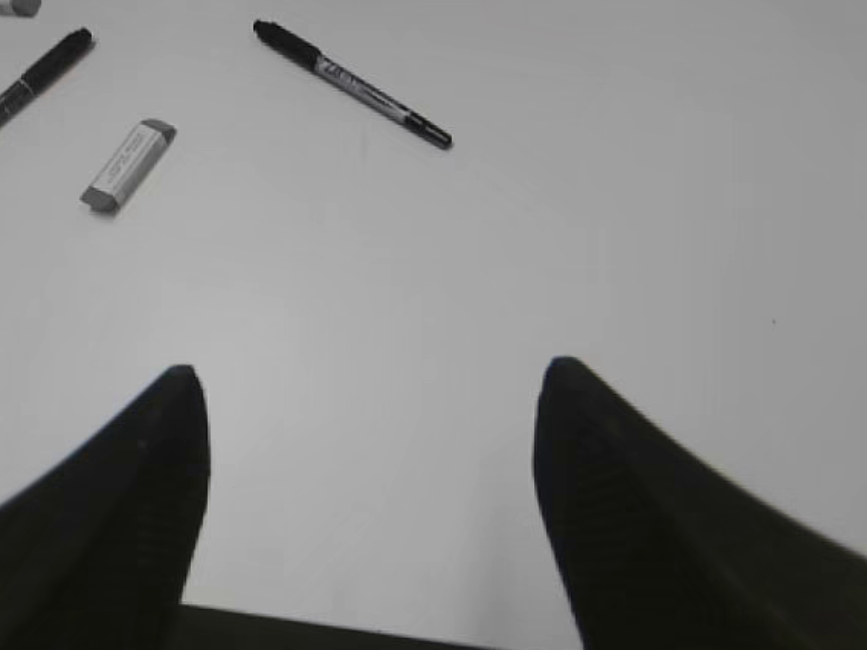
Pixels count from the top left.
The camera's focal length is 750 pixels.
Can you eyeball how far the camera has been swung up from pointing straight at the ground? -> 23°
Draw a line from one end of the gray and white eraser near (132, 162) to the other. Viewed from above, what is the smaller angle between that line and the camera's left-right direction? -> 65°
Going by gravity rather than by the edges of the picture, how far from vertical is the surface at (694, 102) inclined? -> 90°
